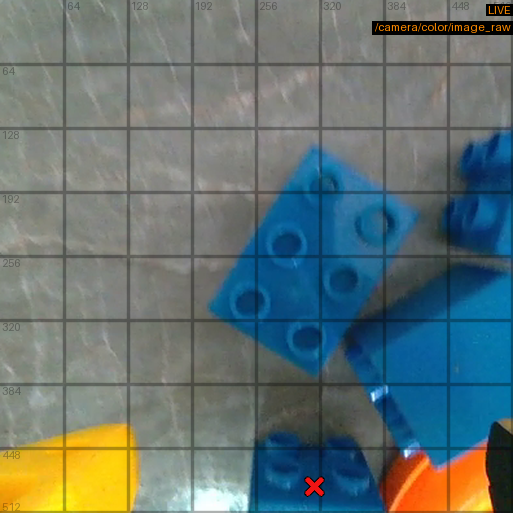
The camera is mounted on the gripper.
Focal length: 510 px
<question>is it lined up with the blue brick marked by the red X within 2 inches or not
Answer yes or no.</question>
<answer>yes</answer>
